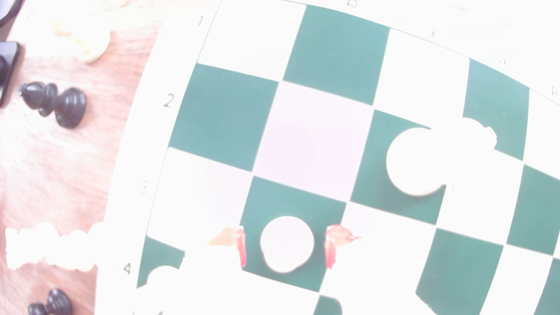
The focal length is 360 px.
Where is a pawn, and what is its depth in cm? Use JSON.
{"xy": [287, 243], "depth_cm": 12.8}
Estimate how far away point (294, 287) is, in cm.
13.4
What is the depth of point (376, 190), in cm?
13.5
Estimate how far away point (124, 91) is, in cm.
14.5
